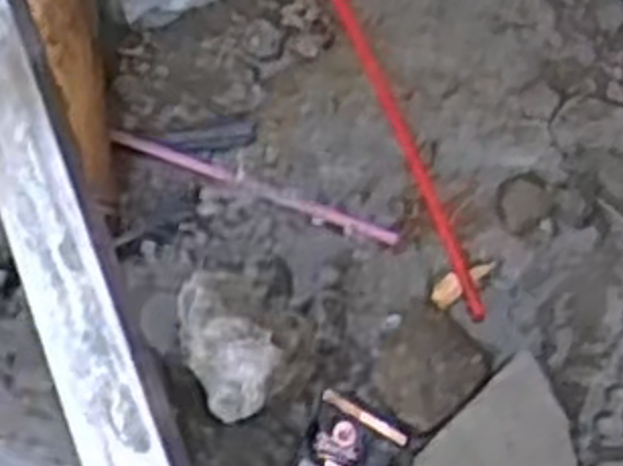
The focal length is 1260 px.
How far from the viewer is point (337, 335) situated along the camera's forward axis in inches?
29.20

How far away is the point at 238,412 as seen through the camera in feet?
2.264

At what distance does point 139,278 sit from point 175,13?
16.9 centimetres

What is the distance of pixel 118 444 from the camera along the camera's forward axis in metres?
0.407

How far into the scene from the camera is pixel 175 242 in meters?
0.769

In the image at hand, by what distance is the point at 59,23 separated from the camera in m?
0.754

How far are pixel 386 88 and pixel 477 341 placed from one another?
0.172 meters

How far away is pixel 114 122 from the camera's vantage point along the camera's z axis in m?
0.802

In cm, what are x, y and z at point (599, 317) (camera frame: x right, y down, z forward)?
(16.6, 4.8, 71.5)

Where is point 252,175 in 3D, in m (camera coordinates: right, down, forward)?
(-0.035, -0.035, 0.780)

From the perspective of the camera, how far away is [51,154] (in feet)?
1.449

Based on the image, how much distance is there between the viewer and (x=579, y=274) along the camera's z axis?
28.46 inches

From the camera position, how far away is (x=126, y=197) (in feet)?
2.541

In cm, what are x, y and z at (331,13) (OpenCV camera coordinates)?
(1.4, -14.1, 81.2)
